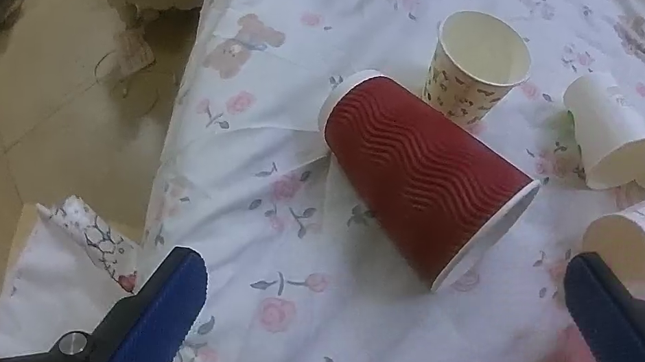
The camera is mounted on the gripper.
Q: To be centred horizontally in the shot, must the red ribbed cup @ [444, 195] move to the right or to the left?
A: Left.
Q: Is the red ribbed cup @ [444, 195] narrower than a width of 110mm?
A: Yep.
Q: From the camera's view, does the white cup @ [639, 238] sit to the right or to the left of the red ribbed cup @ [444, 195]?
A: Right.
